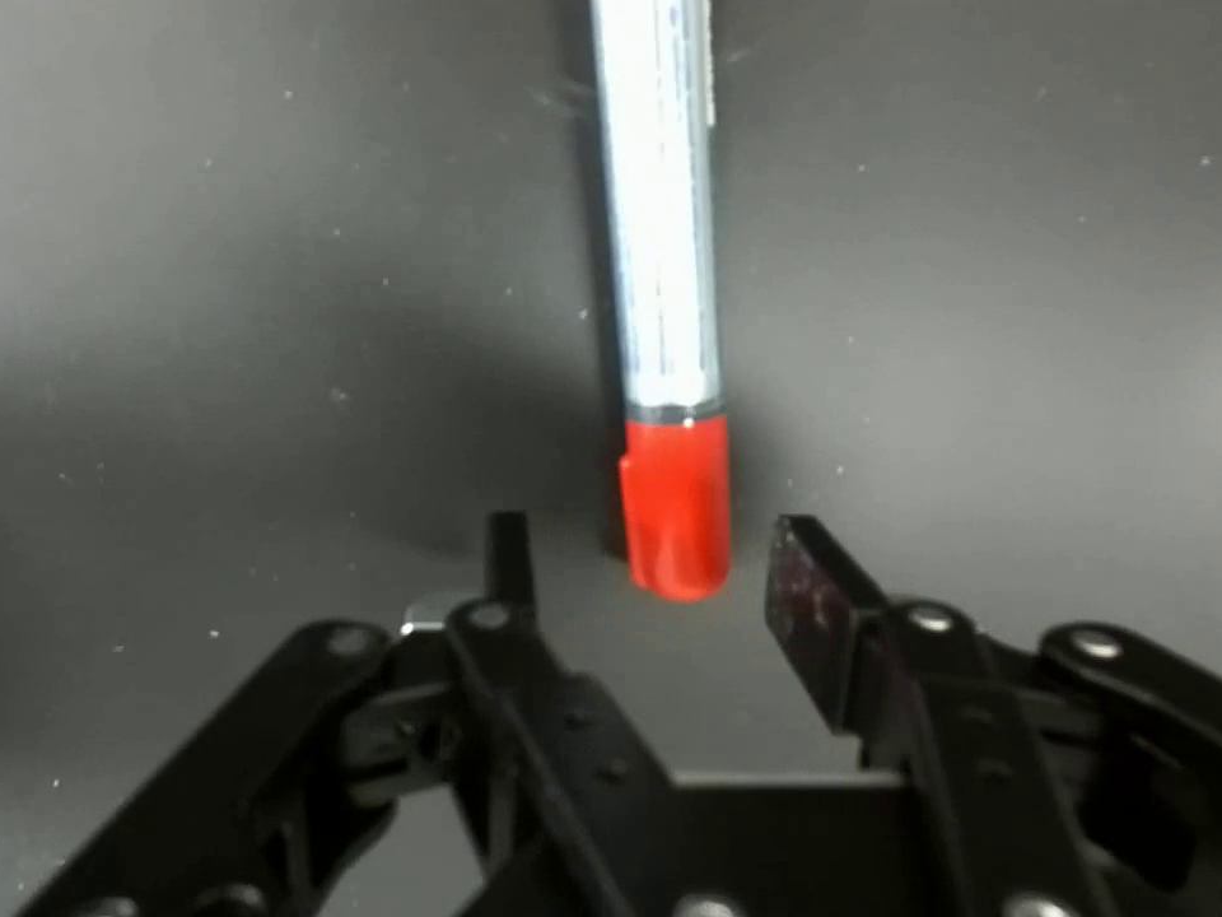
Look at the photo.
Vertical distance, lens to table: 17.4 cm.
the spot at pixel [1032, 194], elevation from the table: 0.0 cm.
